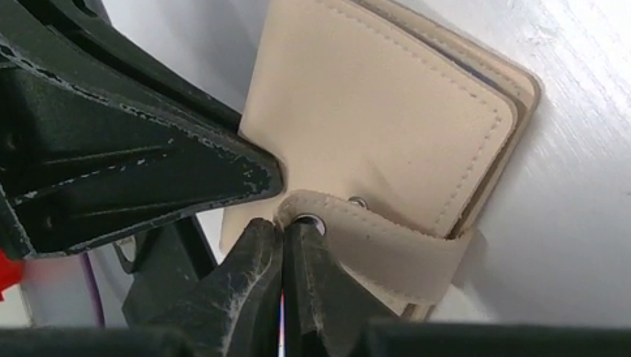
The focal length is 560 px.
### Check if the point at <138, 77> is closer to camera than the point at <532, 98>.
No

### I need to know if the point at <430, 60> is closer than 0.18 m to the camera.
Yes

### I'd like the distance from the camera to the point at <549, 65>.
0.124 m

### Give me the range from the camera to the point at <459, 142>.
0.134 m

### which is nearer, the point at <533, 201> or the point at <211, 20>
The point at <533, 201>

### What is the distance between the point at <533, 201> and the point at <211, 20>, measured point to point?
0.153 m

